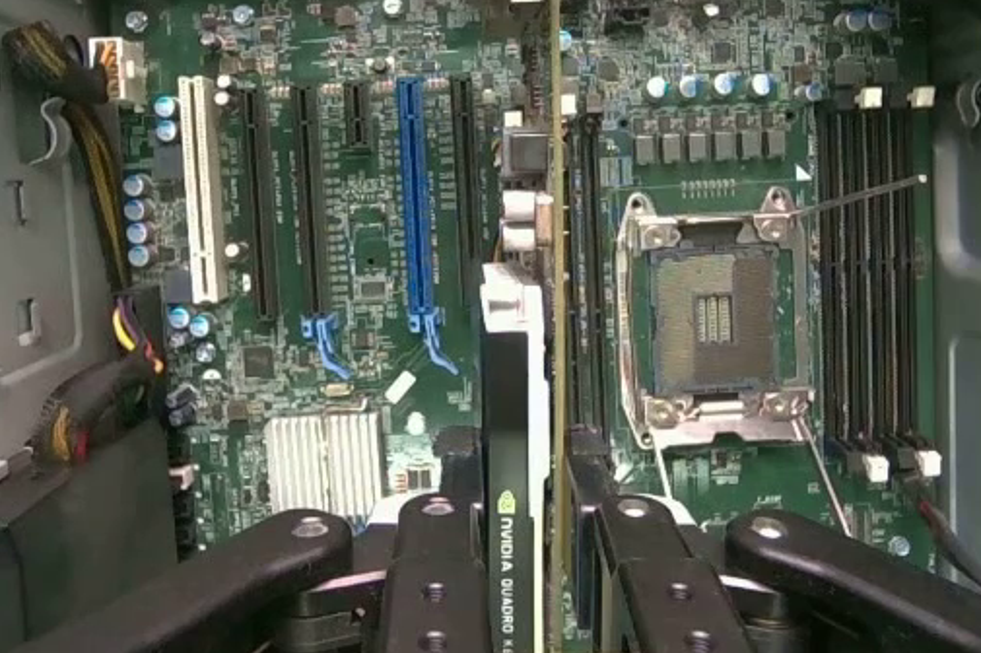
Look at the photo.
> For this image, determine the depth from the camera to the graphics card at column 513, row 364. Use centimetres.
~13 centimetres
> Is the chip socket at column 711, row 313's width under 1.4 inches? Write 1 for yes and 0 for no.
0
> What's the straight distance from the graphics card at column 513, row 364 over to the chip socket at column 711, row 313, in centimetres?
~20 centimetres
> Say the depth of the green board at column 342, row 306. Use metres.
~0.30 metres
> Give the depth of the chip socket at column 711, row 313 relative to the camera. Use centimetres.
~31 centimetres
